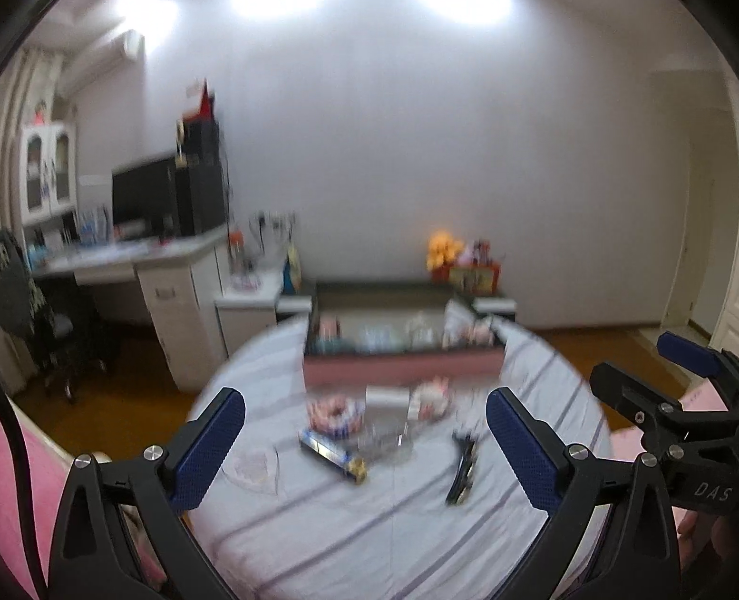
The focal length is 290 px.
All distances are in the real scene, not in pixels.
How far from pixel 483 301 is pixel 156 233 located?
5.942ft

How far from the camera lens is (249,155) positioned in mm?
1302

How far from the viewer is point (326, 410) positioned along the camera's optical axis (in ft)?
0.996

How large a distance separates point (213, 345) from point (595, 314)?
8.439 ft

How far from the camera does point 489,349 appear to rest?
37.1cm

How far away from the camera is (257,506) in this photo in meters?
0.201

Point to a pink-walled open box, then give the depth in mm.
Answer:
(403, 368), 366 mm

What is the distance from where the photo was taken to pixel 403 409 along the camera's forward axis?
30.0cm

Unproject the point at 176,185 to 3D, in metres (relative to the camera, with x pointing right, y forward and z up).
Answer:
(-0.855, 1.024, 0.517)

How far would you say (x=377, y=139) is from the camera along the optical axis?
1.317 metres

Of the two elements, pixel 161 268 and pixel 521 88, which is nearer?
pixel 161 268

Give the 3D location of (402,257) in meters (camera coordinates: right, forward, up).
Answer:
(0.177, 1.575, 0.231)

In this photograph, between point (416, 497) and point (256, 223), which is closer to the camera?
point (416, 497)

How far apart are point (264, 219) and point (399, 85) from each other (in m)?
1.009

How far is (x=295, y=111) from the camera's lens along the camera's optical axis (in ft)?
4.037

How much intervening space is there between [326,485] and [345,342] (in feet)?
0.624

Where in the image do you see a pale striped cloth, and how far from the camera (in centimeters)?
[370, 539], 18.1 centimeters

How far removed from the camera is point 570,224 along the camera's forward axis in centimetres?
152.1

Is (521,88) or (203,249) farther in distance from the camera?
(521,88)
